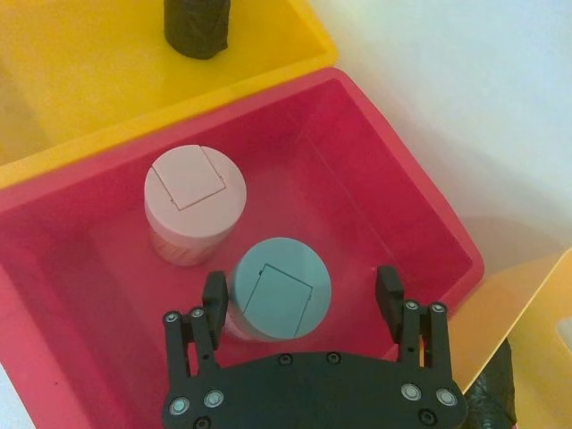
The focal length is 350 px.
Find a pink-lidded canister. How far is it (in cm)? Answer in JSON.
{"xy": [195, 188], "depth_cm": 17.3}
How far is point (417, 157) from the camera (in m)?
0.304
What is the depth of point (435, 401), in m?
0.098
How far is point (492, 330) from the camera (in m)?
0.172
